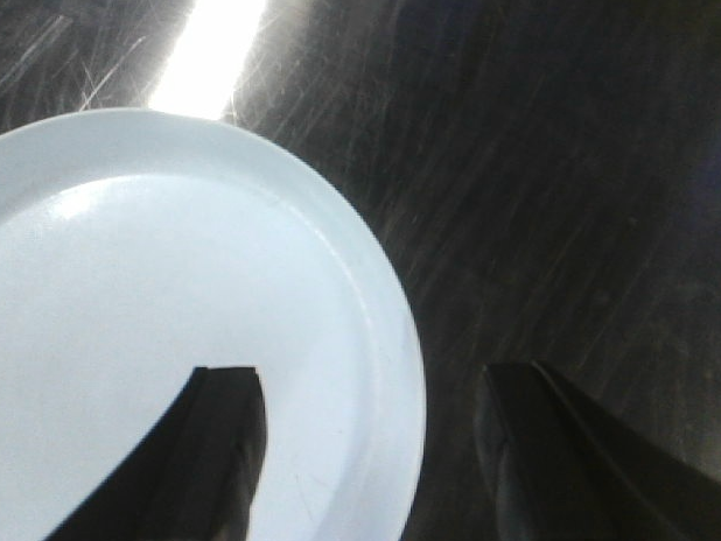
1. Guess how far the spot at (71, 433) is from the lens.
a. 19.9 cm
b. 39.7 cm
a. 19.9 cm
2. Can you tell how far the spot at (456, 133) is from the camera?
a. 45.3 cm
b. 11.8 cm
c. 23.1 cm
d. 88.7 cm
c. 23.1 cm
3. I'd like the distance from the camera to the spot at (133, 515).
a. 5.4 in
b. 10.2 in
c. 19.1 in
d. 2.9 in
d. 2.9 in
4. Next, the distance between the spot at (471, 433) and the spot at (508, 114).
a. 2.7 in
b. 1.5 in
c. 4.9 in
c. 4.9 in
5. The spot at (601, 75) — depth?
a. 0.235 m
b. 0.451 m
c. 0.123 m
a. 0.235 m
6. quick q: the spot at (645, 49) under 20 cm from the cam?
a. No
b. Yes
a. No
